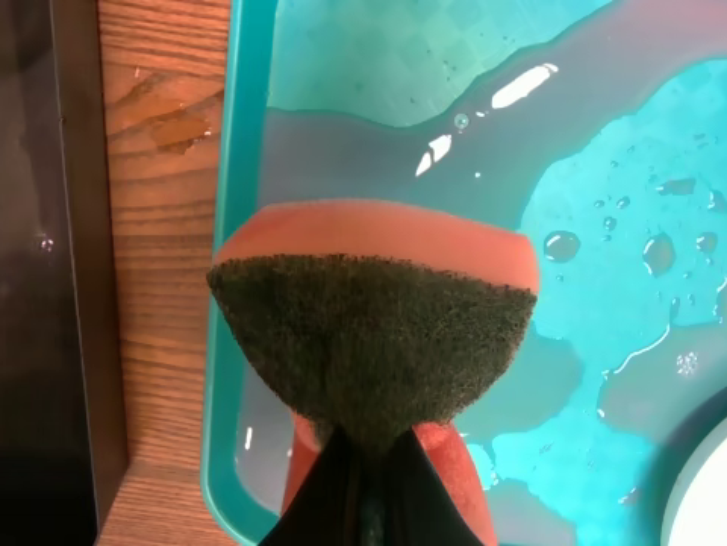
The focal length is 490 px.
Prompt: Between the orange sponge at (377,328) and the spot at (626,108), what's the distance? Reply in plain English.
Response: Taking depth into account, the orange sponge at (377,328) and the spot at (626,108) are 182 mm apart.

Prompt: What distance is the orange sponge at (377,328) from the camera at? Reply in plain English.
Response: The distance between the lens and the orange sponge at (377,328) is 83 mm.

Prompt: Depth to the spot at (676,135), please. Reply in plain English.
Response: The spot at (676,135) has a depth from the camera of 208 mm.

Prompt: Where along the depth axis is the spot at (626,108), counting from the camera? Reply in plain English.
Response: Seen from the camera, the spot at (626,108) lies at a depth of 206 mm.

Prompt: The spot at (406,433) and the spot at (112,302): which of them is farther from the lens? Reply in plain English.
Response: Looking at the spot at (406,433) and the spot at (112,302), the one further back is the spot at (112,302).

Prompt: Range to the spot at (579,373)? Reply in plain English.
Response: The estimated depth of the spot at (579,373) from the camera is 239 mm.

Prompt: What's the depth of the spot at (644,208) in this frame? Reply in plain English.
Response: The spot at (644,208) lies at roughly 217 mm from the camera.

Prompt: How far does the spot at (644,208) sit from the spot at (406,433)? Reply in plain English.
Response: The estimated distance from the spot at (644,208) to the spot at (406,433) is 185 mm.

